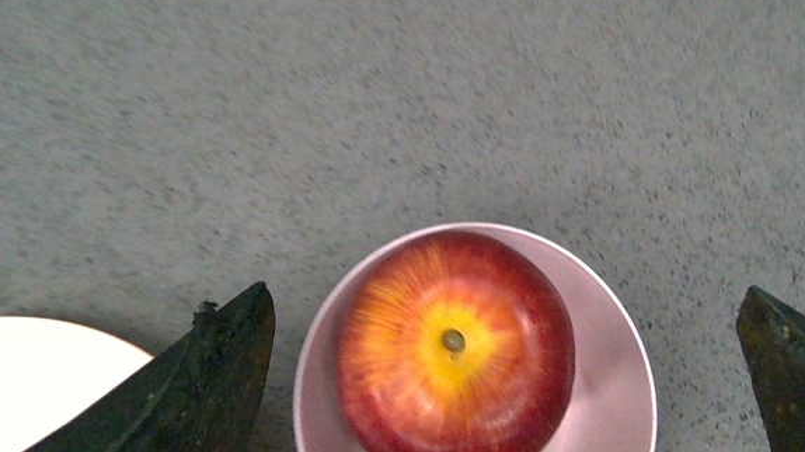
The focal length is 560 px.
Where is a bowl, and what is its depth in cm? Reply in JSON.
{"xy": [617, 414], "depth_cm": 19.3}
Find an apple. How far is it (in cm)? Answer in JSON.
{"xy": [457, 355], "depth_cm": 16.1}
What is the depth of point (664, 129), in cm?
29.2
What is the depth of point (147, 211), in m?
0.257
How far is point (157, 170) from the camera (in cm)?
26.7
